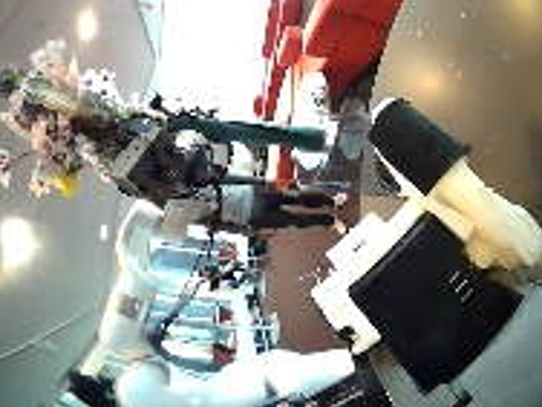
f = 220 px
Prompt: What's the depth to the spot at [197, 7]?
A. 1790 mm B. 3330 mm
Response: B

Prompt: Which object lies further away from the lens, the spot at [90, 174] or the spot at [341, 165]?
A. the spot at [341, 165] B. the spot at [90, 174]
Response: B

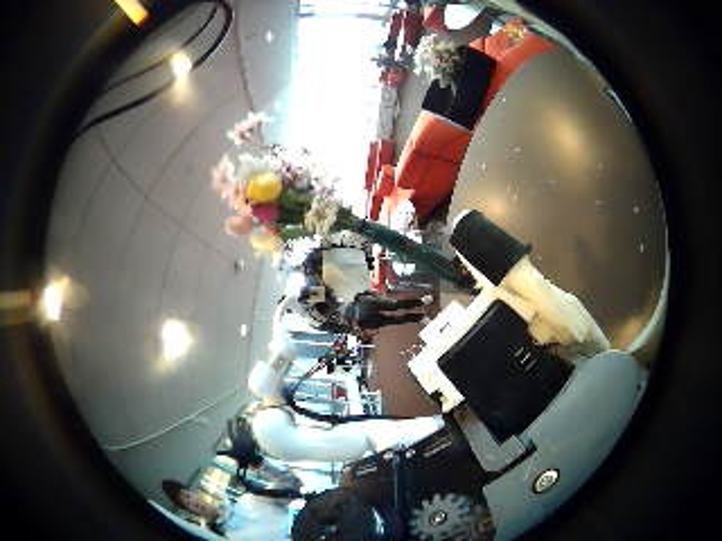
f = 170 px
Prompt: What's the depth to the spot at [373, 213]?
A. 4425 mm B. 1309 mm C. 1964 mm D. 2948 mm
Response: A

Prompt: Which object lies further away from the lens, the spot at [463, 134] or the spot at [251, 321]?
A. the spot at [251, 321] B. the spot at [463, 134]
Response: A

